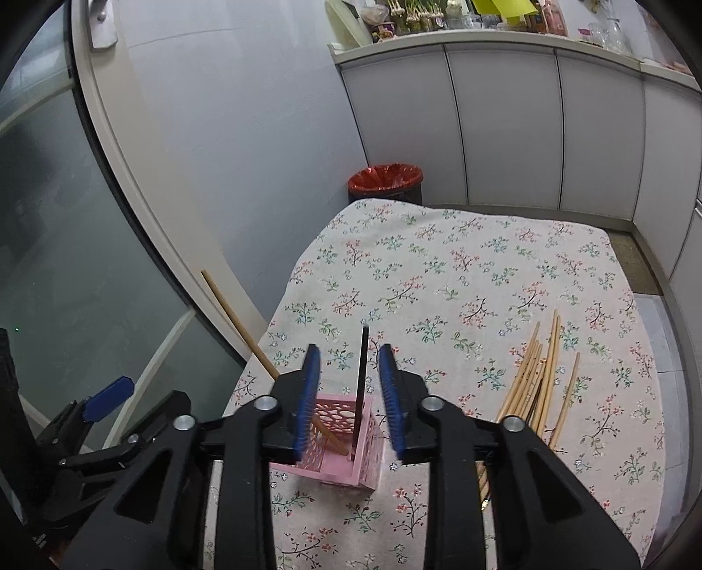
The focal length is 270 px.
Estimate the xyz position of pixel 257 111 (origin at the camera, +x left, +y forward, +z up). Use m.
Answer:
(0.220, 0.510, 0.412)

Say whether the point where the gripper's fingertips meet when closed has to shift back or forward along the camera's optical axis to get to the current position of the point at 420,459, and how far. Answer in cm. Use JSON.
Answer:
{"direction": "back", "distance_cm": 6.3}

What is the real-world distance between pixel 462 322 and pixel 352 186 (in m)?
0.663

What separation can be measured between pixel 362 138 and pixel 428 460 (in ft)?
3.620

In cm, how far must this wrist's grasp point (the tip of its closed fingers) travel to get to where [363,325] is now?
26.6

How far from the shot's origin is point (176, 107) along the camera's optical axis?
1.095 ft

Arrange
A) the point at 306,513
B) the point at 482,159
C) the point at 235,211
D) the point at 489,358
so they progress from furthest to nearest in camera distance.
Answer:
the point at 482,159, the point at 235,211, the point at 489,358, the point at 306,513

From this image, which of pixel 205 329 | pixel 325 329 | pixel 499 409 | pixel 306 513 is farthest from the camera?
pixel 325 329

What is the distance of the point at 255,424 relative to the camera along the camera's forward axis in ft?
0.223

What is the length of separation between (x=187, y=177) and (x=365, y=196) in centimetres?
55.2

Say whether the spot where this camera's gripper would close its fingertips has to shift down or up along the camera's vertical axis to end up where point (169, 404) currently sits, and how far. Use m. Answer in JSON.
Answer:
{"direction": "down", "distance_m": 0.029}

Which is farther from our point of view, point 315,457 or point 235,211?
point 235,211

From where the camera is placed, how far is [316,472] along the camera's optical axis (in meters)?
0.168

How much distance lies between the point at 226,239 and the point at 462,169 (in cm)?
85.6

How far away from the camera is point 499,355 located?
0.296 m

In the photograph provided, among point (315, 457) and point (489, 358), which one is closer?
point (315, 457)

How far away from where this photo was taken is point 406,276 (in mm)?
443

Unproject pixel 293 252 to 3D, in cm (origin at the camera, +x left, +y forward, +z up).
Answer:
(15.1, 69.3, 9.0)

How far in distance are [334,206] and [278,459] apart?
0.843m

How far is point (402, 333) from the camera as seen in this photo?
0.365 m

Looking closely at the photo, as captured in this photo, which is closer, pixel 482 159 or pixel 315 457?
pixel 315 457

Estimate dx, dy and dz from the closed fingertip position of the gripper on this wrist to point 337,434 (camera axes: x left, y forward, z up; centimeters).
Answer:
(1.6, 14.1, -12.8)

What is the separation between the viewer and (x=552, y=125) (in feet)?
2.007

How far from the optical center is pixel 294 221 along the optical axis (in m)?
0.685

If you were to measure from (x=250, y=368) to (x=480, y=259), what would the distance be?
41.1 centimetres

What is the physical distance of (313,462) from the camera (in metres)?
0.240

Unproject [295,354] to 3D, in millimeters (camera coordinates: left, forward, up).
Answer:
(83, 388, -100)
